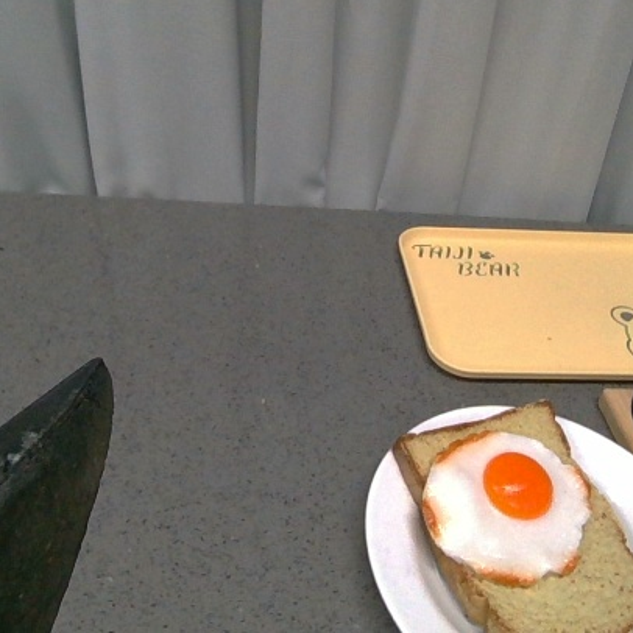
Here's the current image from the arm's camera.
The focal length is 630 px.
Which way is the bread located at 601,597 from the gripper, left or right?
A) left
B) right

B)

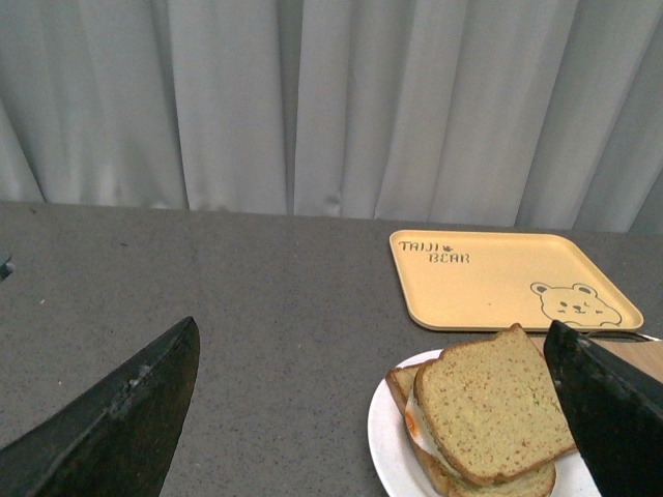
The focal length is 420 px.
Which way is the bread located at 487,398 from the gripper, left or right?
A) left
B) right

B)

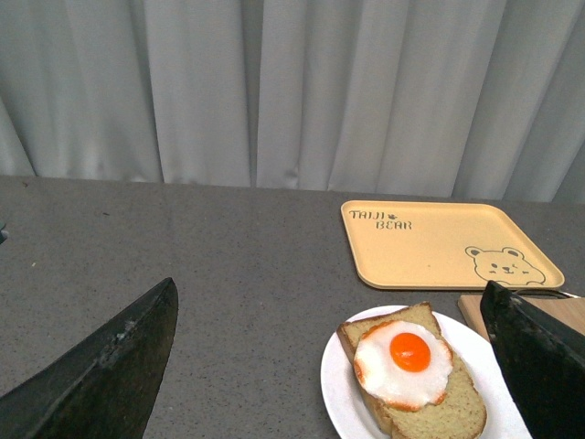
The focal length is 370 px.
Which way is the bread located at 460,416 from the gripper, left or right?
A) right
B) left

A)

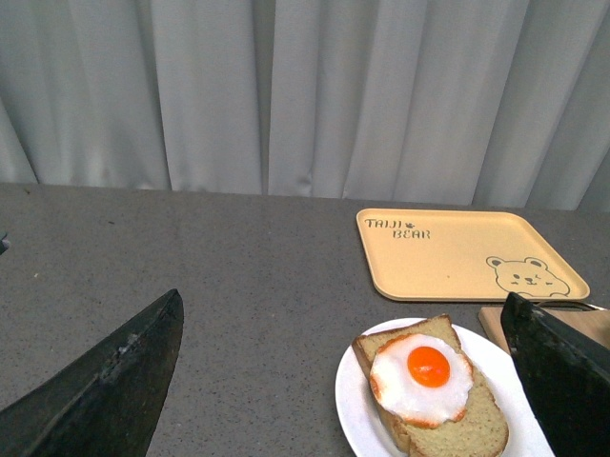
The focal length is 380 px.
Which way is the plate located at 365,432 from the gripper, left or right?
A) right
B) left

A)

